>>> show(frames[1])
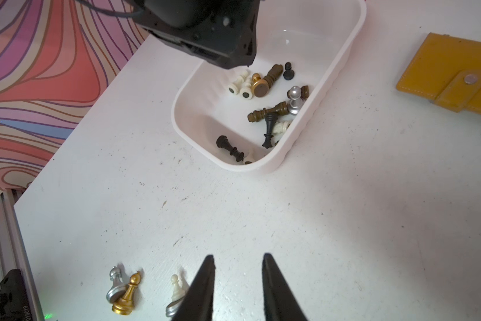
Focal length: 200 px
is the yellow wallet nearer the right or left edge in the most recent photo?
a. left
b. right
b

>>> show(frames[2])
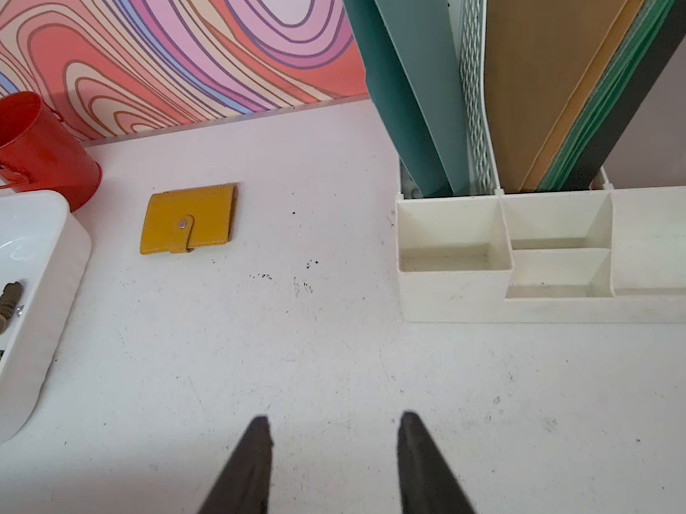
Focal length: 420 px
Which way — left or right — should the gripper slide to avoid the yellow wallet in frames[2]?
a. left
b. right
b

